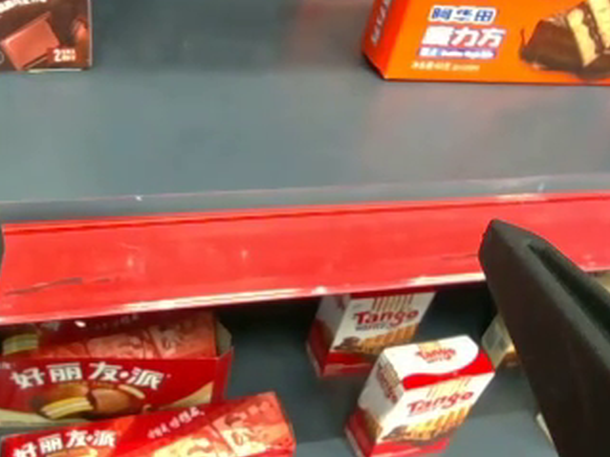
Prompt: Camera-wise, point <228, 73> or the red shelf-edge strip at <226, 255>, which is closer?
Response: The red shelf-edge strip at <226, 255>.

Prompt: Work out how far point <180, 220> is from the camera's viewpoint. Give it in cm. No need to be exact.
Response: Around 25 centimetres.

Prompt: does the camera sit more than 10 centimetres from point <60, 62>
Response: Yep.

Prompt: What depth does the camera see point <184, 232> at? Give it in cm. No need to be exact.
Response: Around 25 centimetres.

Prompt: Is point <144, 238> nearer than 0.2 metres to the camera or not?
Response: Nope.

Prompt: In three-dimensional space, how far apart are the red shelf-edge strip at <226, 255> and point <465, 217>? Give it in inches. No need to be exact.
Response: Around 4 inches.

